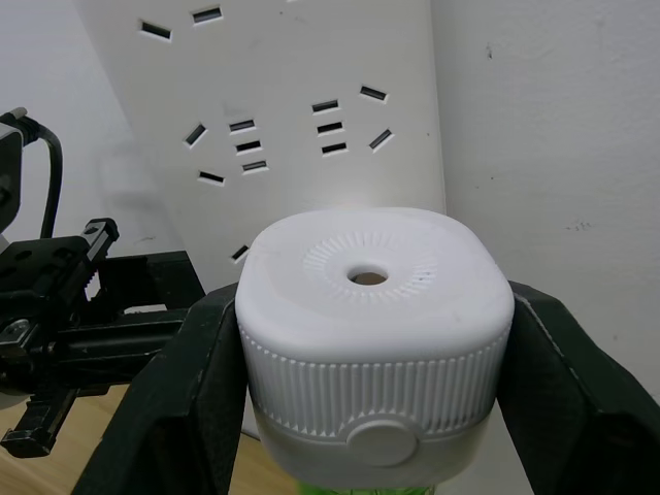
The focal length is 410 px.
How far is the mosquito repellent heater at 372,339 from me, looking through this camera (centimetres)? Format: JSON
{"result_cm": 6.6}

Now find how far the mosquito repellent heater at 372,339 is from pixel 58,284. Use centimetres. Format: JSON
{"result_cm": 11.6}

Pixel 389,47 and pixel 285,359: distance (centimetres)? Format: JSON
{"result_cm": 7.8}

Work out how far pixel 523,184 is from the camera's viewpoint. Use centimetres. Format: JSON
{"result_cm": 14.4}

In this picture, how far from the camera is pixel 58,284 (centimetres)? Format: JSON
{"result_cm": 13.1}

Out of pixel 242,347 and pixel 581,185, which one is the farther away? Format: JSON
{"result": "pixel 581,185"}

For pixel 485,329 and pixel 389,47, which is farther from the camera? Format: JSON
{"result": "pixel 389,47"}

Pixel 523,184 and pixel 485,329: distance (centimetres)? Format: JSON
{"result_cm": 9.5}

